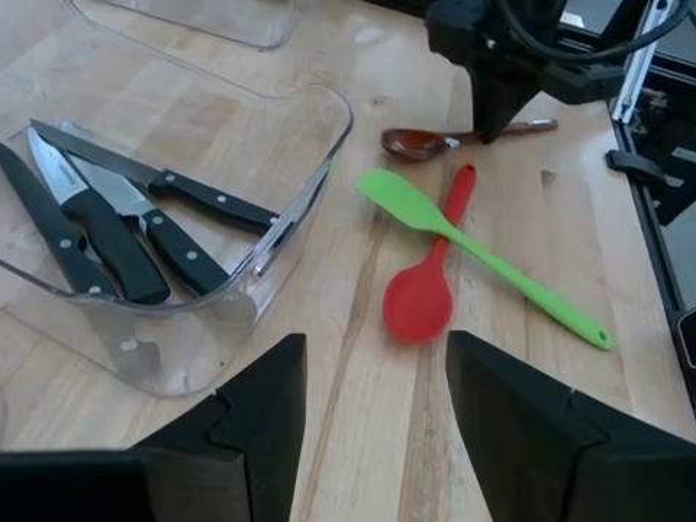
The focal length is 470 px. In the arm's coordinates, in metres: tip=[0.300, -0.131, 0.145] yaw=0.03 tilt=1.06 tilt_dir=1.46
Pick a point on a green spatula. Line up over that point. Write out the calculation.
Green spatula: pixel (389, 190)
Where the gripper would land: (278, 496)
Error right in the picture ≈ 0.059 m
Error up in the picture ≈ 0.196 m
Picture right, in the arm's axes = (cos(yaw), sin(yaw)) = (cos(0.03), sin(0.03)) = (1.000, 0.030)
Picture up, in the arm's axes = (-sin(yaw), cos(yaw)) = (-0.030, 1.000)
Move = error right × picture right + error up × picture up = 0.059 × (1.000, 0.030) + 0.196 × (-0.030, 1.000) = (0.053, 0.198) m
Target = tip + move = (0.300, -0.131) + (0.053, 0.198) = (0.353, 0.067) m
Length of the move = √(0.053² + 0.198²) = 0.205 m
Lined up before moving (within 0.02 m)? 0.205 ≥ 0.02, so no
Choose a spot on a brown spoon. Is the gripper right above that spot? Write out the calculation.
Brown spoon: pixel (411, 144)
Where the gripper would land: (278, 496)
Error right in the picture ≈ 0.086 m
Error up in the picture ≈ 0.269 m
Picture right, in the arm's axes = (cos(yaw), sin(yaw)) = (cos(0.03), sin(0.03)) = (1.000, 0.030)
Picture up, in the arm's axes = (-sin(yaw), cos(yaw)) = (-0.030, 1.000)
Move = error right × picture right + error up × picture up = 0.086 × (1.000, 0.030) + 0.269 × (-0.030, 1.000) = (0.078, 0.272) m
Target = tip + move = (0.300, -0.131) + (0.078, 0.272) = (0.378, 0.141) m
Length of the move = √(0.078² + 0.272²) = 0.283 m
Lined up (within 0.02 m)? 0.283 ≥ 0.02, so no
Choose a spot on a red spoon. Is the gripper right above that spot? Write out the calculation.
Red spoon: pixel (418, 296)
Where the gripper would land: (278, 496)
Error right in the picture ≈ 0.074 m
Error up in the picture ≈ 0.113 m
Picture right, in the arm's axes = (cos(yaw), sin(yaw)) = (cos(0.03), sin(0.03)) = (1.000, 0.030)
Picture up, in the arm's axes = (-sin(yaw), cos(yaw)) = (-0.030, 1.000)
Move = error right × picture right + error up × picture up = 0.074 × (1.000, 0.030) + 0.113 × (-0.030, 1.000) = (0.071, 0.115) m
Target = tip + move = (0.300, -0.131) + (0.071, 0.115) = (0.371, -0.016) m
Length of the move = √(0.071² + 0.115²) = 0.135 m
Lined up (within 0.02 m)? 0.135 ≥ 0.02, so no
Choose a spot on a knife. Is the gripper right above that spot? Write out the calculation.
Knife: pixel (83, 205)
Where the gripper would land: (278, 496)
Error right in the picture ≈ -0.133 m
Error up in the picture ≈ 0.156 m
Picture right, in the arm's axes = (cos(yaw), sin(yaw)) = (cos(0.03), sin(0.03)) = (1.000, 0.030)
Picture up, in the arm's axes = (-sin(yaw), cos(yaw)) = (-0.030, 1.000)
Move = error right × picture right + error up × picture up = -0.133 × (1.000, 0.030) + 0.156 × (-0.030, 1.000) = (-0.138, 0.152) m
Target = tip + move = (0.300, -0.131) + (-0.138, 0.152) = (0.162, 0.021) m
Length of the move = √((-0.138)² + 0.152²) = 0.205 m
Lined up (within 0.02 m)? 0.205 ≥ 0.02, so no
